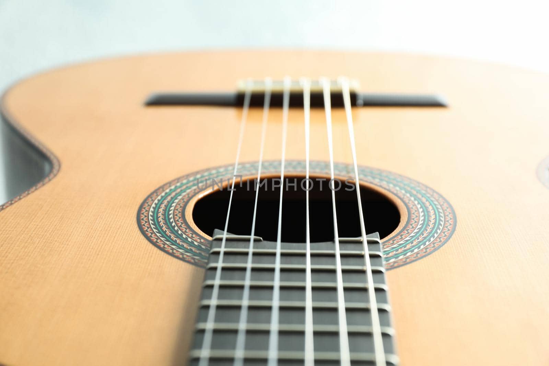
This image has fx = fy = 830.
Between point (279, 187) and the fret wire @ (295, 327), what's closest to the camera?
The fret wire @ (295, 327)
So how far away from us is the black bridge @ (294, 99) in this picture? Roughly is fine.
47 cm
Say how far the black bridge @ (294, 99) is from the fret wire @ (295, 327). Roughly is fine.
22 cm
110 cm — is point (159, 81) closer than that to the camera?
Yes
